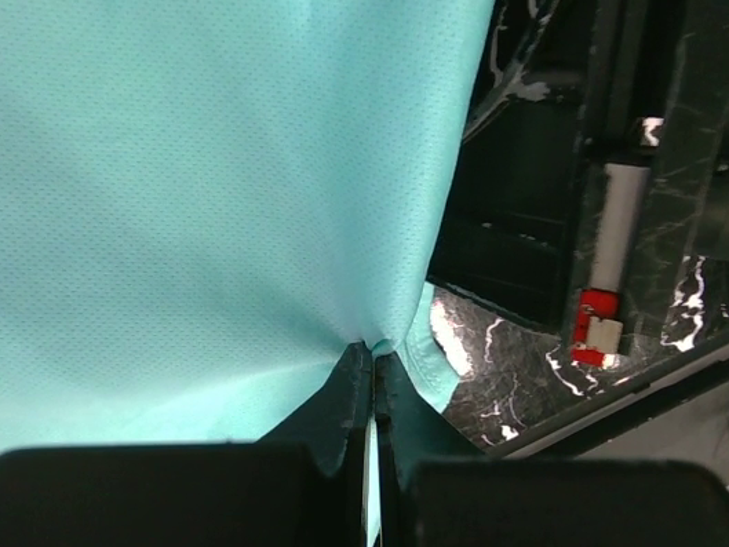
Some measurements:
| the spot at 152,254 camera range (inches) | 6.5 |
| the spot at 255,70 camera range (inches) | 5.8 |
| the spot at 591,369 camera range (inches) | 10.6 |
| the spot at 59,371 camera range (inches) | 6.9 |
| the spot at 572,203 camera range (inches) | 4.7 |
